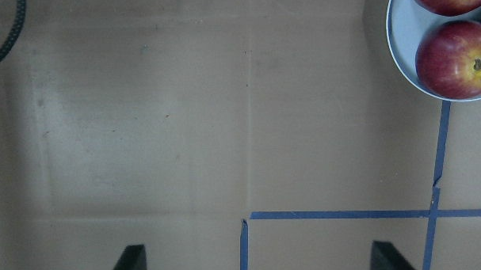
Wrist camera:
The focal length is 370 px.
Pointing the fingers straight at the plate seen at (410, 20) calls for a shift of 19 centimetres to the right and 14 centimetres up.
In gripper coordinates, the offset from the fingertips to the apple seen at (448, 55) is 20 centimetres to the right, 10 centimetres up and 21 centimetres forward.
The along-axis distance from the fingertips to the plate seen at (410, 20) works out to 26 centimetres.
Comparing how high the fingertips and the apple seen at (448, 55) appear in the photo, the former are lower.
